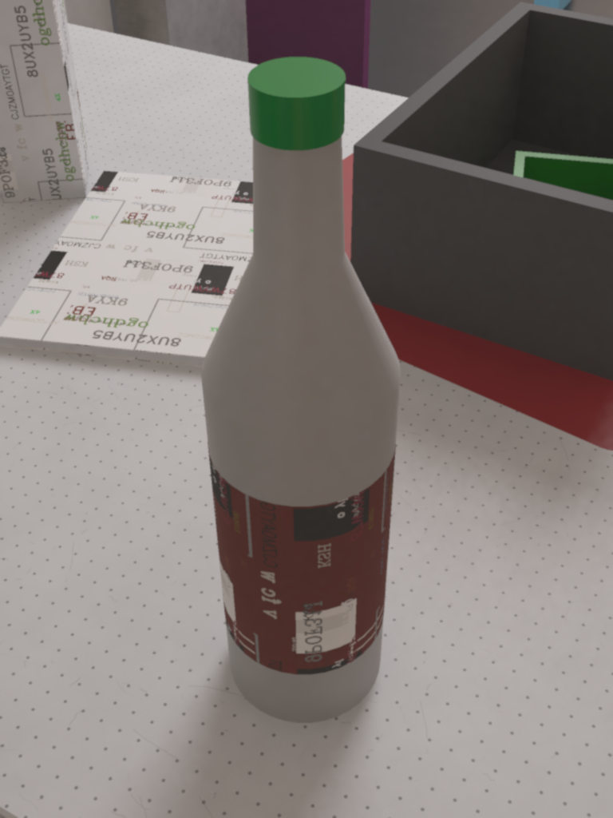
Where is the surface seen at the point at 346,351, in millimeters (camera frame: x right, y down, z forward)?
(14, -20, 351)

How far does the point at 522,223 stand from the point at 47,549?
0.35 metres

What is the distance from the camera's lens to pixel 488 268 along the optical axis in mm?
665

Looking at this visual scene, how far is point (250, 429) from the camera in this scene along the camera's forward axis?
35.9 cm

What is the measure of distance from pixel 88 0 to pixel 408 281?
62.09 inches

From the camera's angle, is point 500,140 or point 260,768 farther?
point 500,140

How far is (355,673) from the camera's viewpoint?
0.47 meters

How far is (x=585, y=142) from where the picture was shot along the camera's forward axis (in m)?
0.89

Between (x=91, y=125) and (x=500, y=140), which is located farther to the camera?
(x=91, y=125)

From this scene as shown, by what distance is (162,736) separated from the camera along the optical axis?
0.47 m

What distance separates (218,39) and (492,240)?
72.47 inches

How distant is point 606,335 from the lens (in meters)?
0.65

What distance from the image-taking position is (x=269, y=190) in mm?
320

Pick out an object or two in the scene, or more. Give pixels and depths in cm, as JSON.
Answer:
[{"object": "bottle", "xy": [301, 420], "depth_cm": 35.3}]

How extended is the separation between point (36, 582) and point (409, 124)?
395mm

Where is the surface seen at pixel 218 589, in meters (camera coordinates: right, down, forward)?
(-0.047, 0.096, 0.539)

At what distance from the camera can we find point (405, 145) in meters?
0.70

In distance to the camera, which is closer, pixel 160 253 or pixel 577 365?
pixel 577 365
